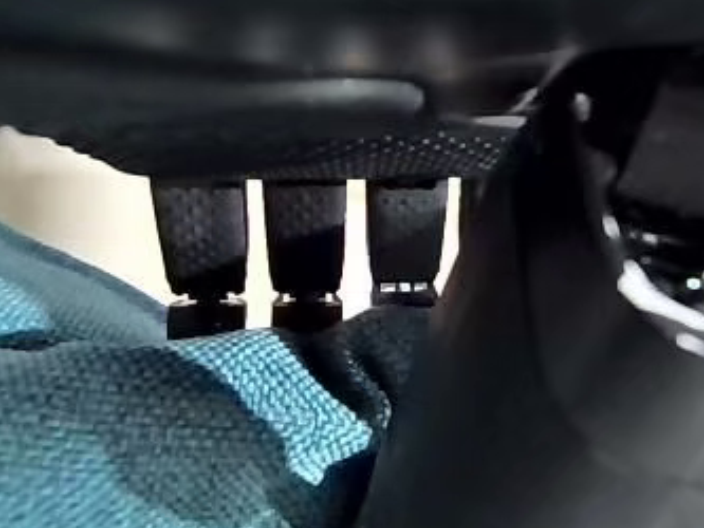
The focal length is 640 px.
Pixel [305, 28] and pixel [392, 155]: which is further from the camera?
pixel [392, 155]

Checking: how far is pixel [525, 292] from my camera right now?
72 mm

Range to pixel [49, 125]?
84 mm

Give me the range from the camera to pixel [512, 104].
77 mm

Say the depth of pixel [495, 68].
69 mm

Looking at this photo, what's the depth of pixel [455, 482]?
85 mm

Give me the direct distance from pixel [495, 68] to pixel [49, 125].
57 mm

